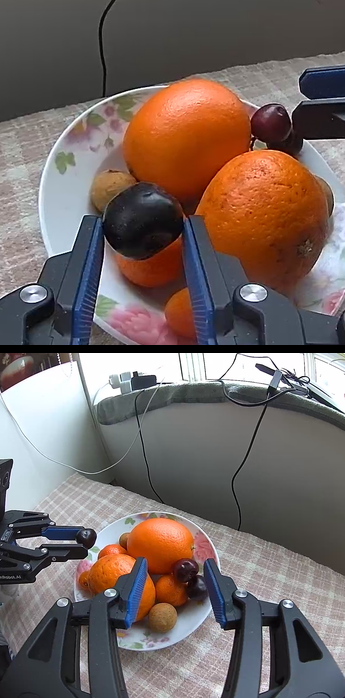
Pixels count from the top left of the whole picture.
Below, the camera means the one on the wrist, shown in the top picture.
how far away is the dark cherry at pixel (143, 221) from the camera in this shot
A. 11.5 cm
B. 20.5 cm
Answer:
A.
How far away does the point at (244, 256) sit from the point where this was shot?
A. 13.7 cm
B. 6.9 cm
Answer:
A.
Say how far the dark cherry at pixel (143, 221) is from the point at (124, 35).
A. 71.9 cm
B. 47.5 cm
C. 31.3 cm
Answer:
C.
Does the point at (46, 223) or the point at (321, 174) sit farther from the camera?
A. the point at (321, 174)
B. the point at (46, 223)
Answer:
A.
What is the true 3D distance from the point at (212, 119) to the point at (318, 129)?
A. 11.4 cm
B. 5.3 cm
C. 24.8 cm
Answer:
B.
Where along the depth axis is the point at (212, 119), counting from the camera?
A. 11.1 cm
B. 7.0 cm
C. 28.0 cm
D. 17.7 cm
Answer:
D.
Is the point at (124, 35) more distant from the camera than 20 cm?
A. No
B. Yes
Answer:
B.
